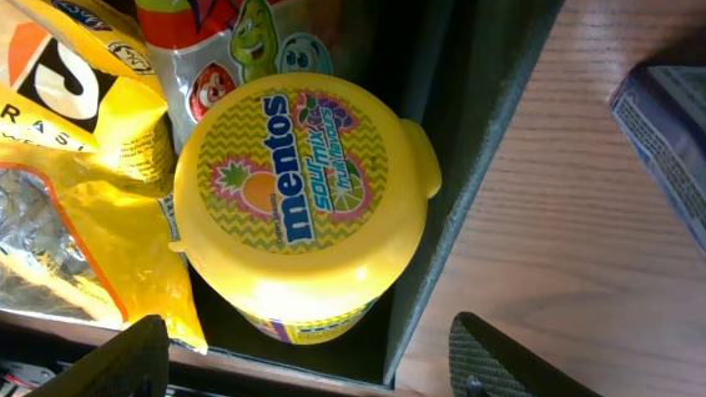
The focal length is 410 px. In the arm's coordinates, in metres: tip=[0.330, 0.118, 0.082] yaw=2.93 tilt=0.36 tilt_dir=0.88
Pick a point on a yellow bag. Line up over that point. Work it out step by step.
Yellow bag: at (41, 225)
Spot straight below the gripper: (344, 123)
Error right in the picture ≈ -0.077 m
Error up in the picture ≈ 0.008 m (as if seen from straight overhead; perspective puts the point's pixel below the landing spot)
Picture right, in the arm's axes = (cos(yaw), sin(yaw)) = (cos(2.93), sin(2.93)) = (-0.978, 0.210)
Picture up, in the arm's axes = (-sin(yaw), cos(yaw)) = (-0.210, -0.978)
Move = error right × picture right + error up × picture up = -0.077 × (-0.978, 0.210) + 0.008 × (-0.210, -0.978) = (0.074, -0.024) m
Target = tip + move = (0.330, 0.118) + (0.074, -0.024) = (0.404, 0.094) m
Length of the move = √(0.074² + (-0.024)²) = 0.078 m
Lined up already (within 0.02 m)? 0.078 ≥ 0.02, so no
